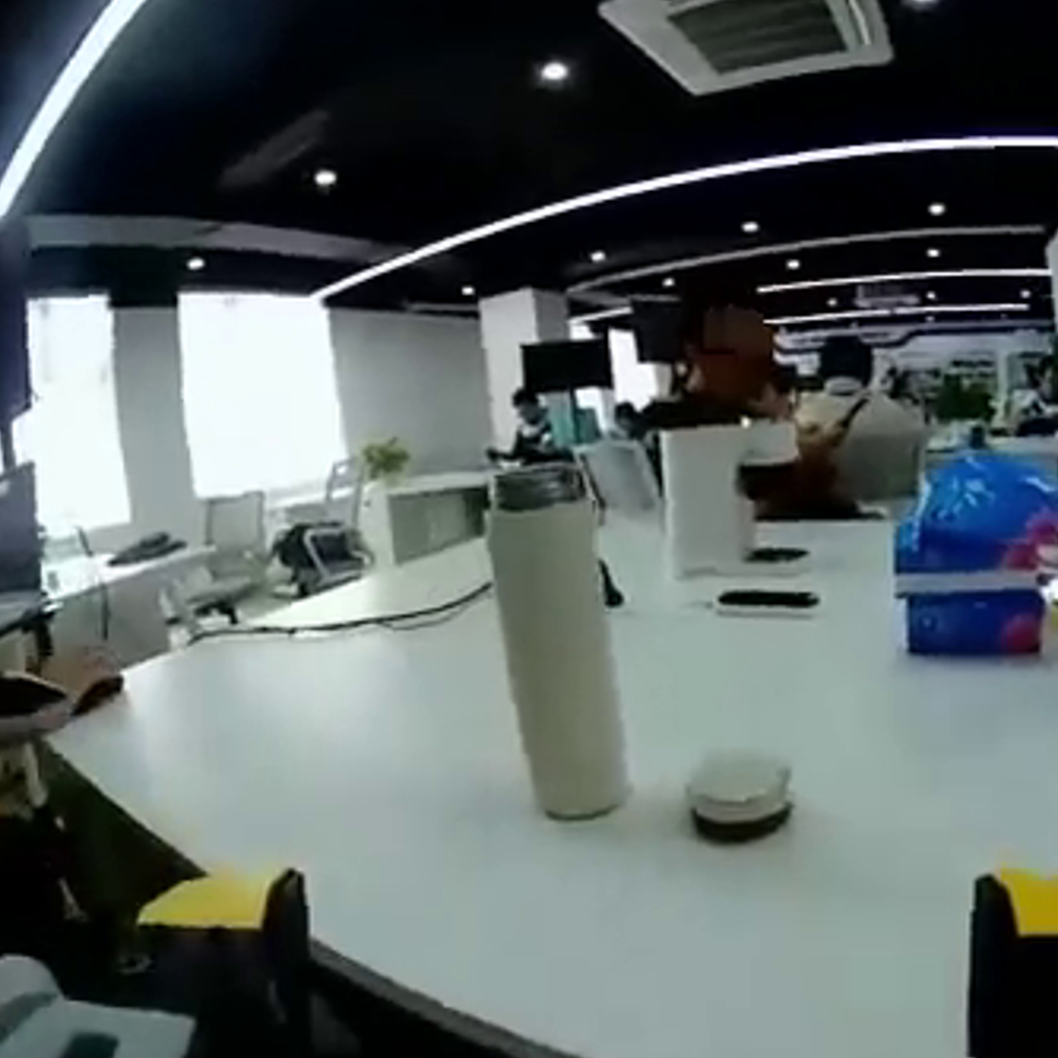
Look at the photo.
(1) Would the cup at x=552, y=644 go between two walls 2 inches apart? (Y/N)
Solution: N
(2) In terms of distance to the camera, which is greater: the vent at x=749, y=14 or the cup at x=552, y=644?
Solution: vent
